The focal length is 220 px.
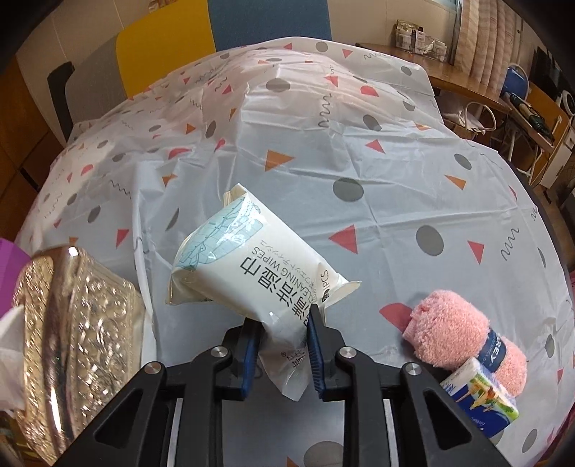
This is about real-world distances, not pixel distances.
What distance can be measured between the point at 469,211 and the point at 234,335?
0.262m

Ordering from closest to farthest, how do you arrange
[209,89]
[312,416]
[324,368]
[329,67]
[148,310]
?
[324,368], [312,416], [148,310], [329,67], [209,89]

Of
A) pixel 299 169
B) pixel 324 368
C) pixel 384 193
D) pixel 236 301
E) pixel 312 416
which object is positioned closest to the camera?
pixel 324 368

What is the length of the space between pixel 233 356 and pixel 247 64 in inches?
17.56

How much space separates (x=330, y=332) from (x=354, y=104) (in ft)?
0.990

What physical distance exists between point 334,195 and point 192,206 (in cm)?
13.5

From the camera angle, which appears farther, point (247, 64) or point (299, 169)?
point (247, 64)

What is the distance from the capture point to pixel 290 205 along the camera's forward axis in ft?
0.670

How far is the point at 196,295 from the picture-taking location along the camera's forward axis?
0.099m

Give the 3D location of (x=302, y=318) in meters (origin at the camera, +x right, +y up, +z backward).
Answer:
(0.010, -0.034, -0.109)

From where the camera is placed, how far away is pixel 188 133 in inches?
13.51

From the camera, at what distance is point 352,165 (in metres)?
0.221

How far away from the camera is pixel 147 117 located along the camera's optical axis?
42.5cm

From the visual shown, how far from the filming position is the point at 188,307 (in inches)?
6.60

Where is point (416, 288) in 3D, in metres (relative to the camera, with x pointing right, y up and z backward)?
(0.110, -0.031, -0.155)

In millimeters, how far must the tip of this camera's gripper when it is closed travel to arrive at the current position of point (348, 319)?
55

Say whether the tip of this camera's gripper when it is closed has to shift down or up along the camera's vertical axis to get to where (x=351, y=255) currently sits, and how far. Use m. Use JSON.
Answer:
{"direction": "up", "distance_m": 0.033}

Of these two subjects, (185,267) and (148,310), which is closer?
(185,267)

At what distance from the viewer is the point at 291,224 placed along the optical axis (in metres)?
0.194

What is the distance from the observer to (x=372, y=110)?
0.261 metres

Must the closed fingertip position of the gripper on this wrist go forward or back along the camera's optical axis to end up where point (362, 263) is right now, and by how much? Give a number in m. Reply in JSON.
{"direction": "forward", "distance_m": 0.042}

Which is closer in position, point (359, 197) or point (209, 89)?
point (359, 197)

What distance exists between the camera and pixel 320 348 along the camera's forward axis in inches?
3.28

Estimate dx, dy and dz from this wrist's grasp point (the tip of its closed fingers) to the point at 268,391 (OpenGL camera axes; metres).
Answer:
(-0.011, -0.063, -0.003)

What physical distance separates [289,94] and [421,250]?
0.767ft

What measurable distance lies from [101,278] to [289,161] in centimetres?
20.8

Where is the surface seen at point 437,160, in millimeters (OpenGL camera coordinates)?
(204, 120, -221)
